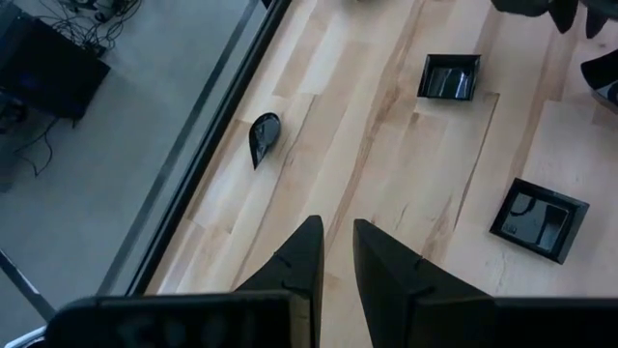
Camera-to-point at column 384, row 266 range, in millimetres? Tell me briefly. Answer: That's 72 mm.
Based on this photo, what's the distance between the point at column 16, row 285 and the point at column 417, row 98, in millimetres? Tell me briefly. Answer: It's about 2615 mm.
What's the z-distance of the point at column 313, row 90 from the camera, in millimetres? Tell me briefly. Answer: It's roughly 459 mm from the lens.
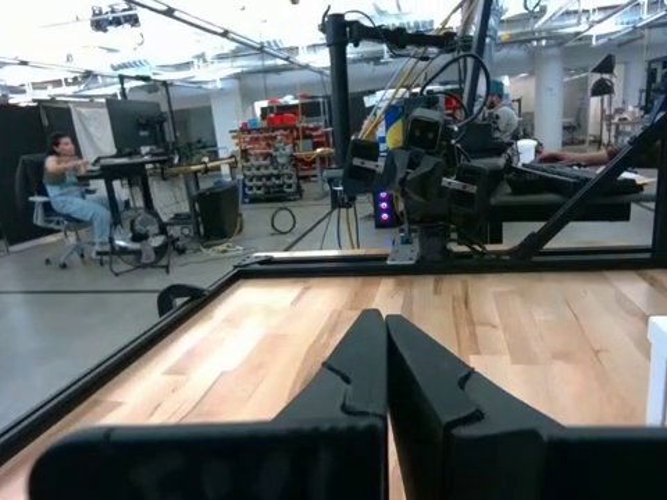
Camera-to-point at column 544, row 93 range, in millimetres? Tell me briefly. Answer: That's 4147 mm.
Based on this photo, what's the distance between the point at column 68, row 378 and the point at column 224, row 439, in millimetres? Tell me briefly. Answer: It's about 2759 mm.
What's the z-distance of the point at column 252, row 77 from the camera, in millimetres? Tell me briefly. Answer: It's roughly 5182 mm from the lens.
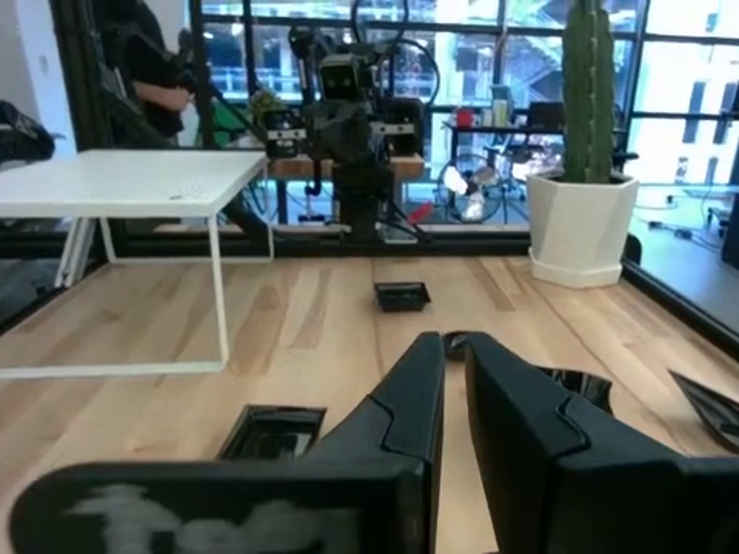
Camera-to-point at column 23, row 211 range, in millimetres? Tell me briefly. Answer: That's 399 mm.
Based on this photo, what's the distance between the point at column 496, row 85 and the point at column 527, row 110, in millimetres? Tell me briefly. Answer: It's about 356 mm.
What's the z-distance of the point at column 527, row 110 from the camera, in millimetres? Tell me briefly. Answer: It's roughly 4349 mm from the lens.
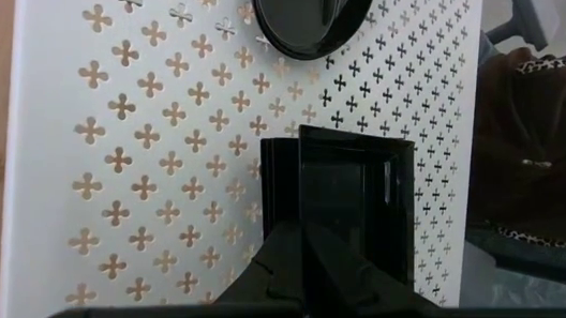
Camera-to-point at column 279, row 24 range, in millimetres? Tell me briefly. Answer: That's 123 mm.
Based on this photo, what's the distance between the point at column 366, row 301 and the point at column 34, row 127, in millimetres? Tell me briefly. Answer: It's about 91 mm.
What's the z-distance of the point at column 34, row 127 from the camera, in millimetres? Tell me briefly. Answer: It's roughly 89 mm from the lens.
